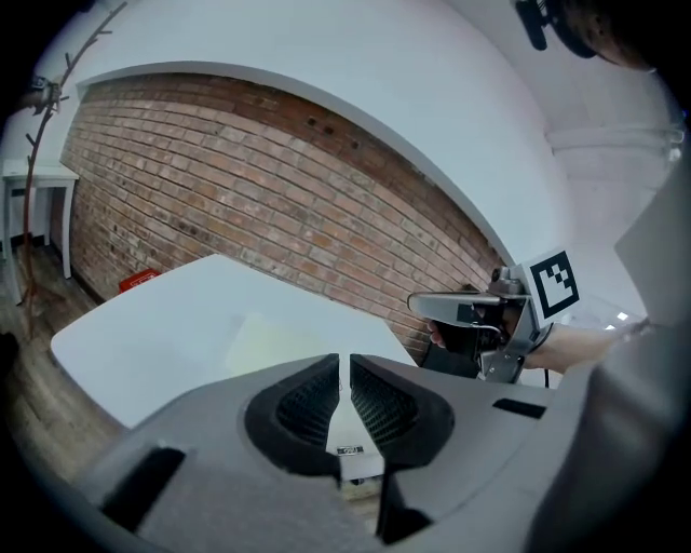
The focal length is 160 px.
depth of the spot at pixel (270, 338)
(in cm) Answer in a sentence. In camera coordinates, the spot at pixel (270, 338) has a depth of 33.3 cm.
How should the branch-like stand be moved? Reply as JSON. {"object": "branch-like stand", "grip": "hold the main upright pole", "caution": "keep it upright and avoid pulling on the thin side pegs"}
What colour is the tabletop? White
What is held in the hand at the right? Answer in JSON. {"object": "hand-held gripper device with a black-and-white square marker"}
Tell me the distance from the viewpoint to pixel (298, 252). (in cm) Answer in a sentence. The camera sees pixel (298, 252) at a depth of 62.1 cm.
